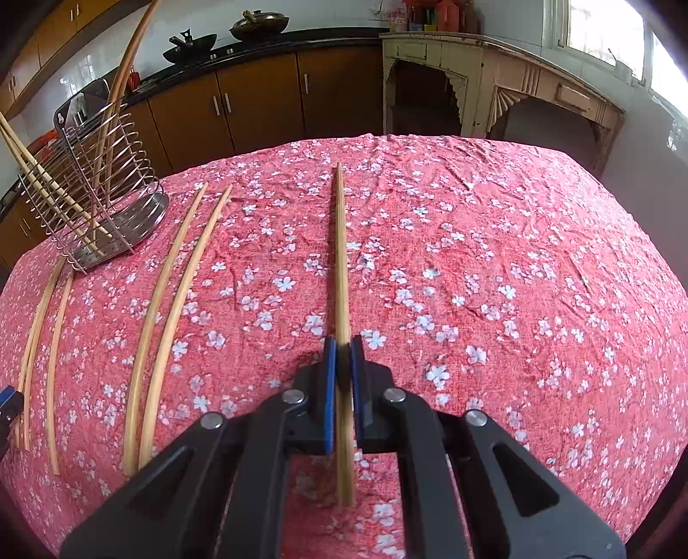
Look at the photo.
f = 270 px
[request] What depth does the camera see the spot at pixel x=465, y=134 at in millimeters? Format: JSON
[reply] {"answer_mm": 545}
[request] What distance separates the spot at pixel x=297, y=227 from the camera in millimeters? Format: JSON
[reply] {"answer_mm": 189}
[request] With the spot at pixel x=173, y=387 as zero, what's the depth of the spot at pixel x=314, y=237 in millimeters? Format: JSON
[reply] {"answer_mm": 67}
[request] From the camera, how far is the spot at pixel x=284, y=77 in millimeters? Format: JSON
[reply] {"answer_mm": 913}
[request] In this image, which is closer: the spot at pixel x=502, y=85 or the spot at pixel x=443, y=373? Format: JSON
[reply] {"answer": "spot at pixel x=443, y=373"}
